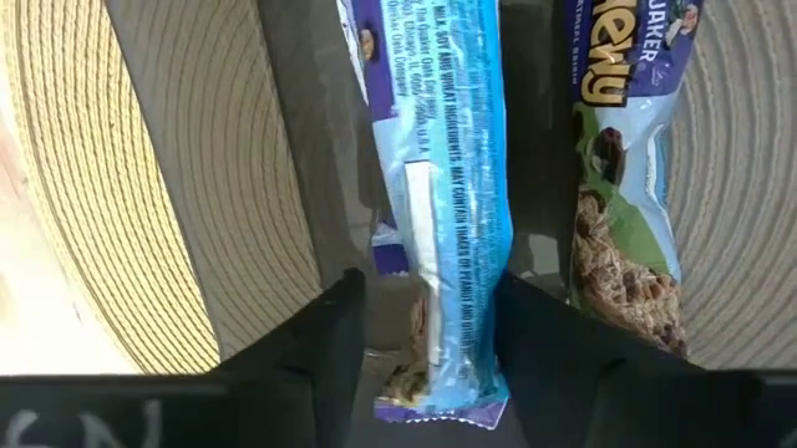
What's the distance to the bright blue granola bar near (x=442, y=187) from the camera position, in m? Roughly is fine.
0.09 metres.
